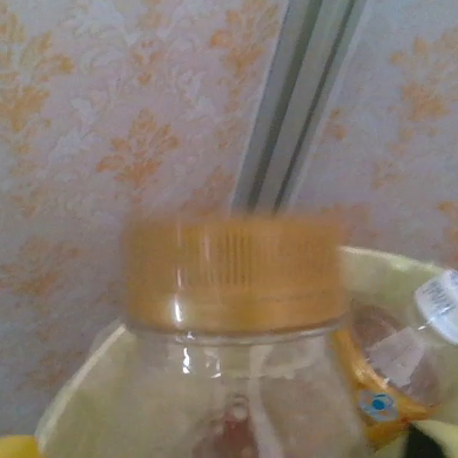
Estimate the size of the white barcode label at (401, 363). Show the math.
Real size ≈ 2.2 cm
Opposite edges: (388, 336), (410, 381)
Apparent size = sqrt((410 - 388)^2 + (381 - 336)^2) = 50 px
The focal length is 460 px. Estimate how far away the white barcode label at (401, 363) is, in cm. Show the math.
Depth = focal length * real size / apparent size = 460 * 2.2 / 50 = 20.2 cm
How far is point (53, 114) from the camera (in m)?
0.215
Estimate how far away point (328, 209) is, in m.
0.358
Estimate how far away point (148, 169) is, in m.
0.287
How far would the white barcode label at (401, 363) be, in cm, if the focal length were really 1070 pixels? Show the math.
Depth = focal length * real size / apparent size = 1070 * 2.2 / 50 = 47.1 cm
